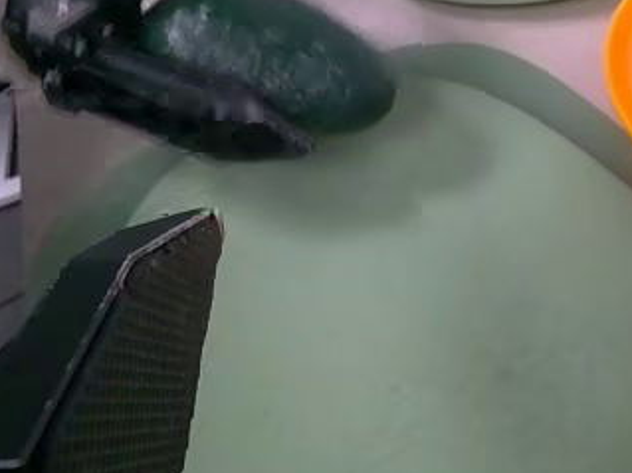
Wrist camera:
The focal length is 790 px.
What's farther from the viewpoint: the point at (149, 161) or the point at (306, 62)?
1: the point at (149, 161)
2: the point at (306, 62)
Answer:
1: the point at (149, 161)
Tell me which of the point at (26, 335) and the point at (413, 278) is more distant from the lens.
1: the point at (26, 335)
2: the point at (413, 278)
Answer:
2: the point at (413, 278)
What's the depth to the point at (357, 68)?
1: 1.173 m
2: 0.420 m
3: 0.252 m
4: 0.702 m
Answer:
3: 0.252 m
